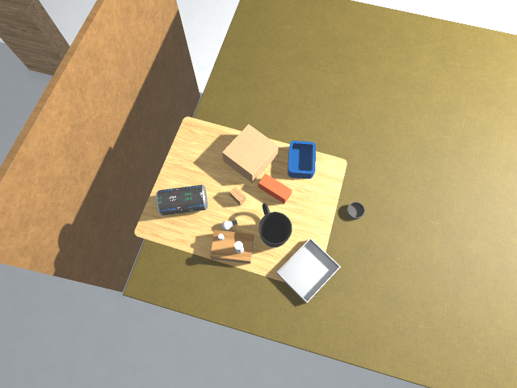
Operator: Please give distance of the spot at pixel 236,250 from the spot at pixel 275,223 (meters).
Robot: 0.142 m
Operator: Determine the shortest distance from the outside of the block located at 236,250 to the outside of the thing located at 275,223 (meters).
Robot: 0.016 m
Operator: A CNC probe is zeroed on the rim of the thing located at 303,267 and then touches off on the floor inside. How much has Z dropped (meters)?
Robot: 0.019 m
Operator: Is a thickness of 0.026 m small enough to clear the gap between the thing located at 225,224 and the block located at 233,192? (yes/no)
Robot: yes
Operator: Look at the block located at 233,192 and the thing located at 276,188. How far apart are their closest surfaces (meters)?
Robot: 0.049 m
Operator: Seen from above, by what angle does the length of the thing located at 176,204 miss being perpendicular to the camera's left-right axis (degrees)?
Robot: 82°
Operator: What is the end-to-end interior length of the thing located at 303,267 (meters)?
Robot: 0.117 m
